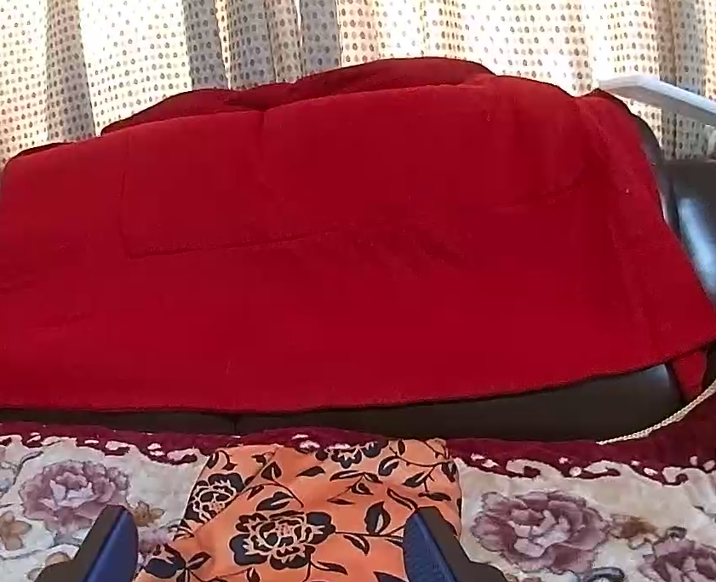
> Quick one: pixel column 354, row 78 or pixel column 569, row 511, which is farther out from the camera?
pixel column 354, row 78
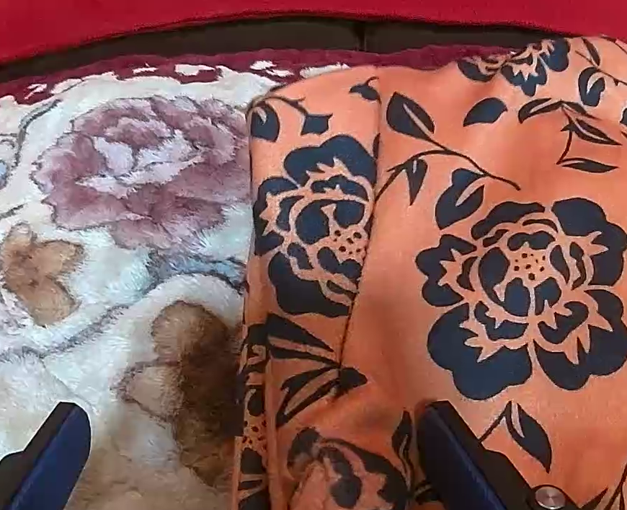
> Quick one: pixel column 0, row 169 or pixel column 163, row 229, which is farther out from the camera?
pixel column 0, row 169
